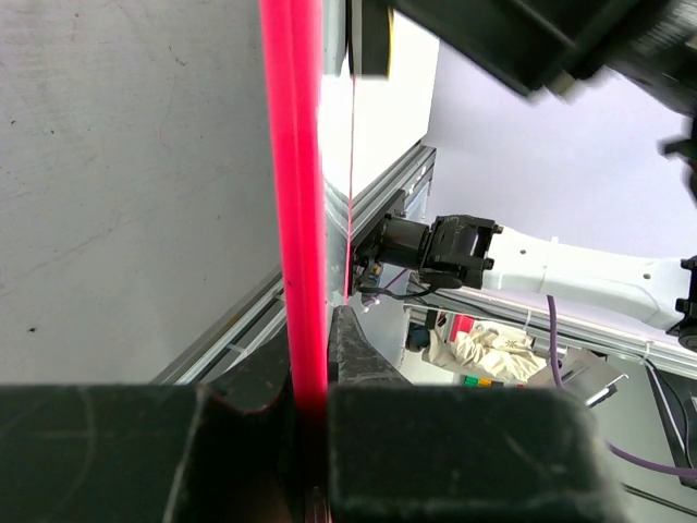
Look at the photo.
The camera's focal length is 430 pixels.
- Need to know if the spot at x=680, y=102 is further from the camera than the spot at x=101, y=235. (yes/no)
- Yes.
- Could you estimate how far the spot at x=350, y=278 is from the camera?
- 50.7 cm.
- Okay, how far behind the spot at x=284, y=472 does the spot at x=664, y=341 sit?
- 68.6 cm.
- Compute the depth of the spot at x=318, y=208 in camera coordinates.
- 6.4 cm.
